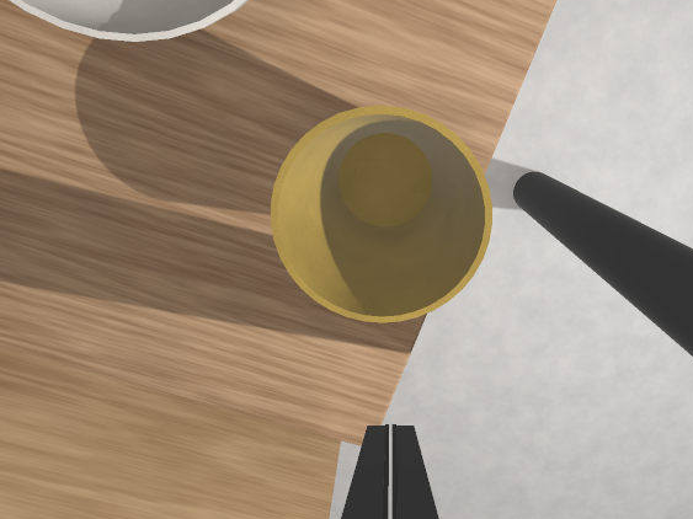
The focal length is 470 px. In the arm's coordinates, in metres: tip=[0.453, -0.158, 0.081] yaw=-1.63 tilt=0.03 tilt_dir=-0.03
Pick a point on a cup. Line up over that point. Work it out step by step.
Cup: at (380, 214)
Going straight down, the gripper lands at: (391, 297)
Error right in the image ≈ -0.007 m
Error up in the image ≈ 0.019 m
Image right, in the arm's axes = (cos(yaw), sin(yaw)) = (cos(-1.63), sin(-1.63)) = (-0.059, -0.998)
Image up, in the arm's axes = (-sin(yaw), cos(yaw)) = (0.998, -0.059)
Move = error right × image right + error up × image up = -0.007 × (-0.059, -0.998) + 0.019 × (0.998, -0.059) = (0.019, 0.006) m
Target = tip + move = (0.453, -0.158) + (0.019, 0.006) = (0.472, -0.152) m
Distance to move = √(0.019² + 0.006²) = 0.01992 m
Already lined up (within 0.02 m)? 0.01992 < 0.02, so yes
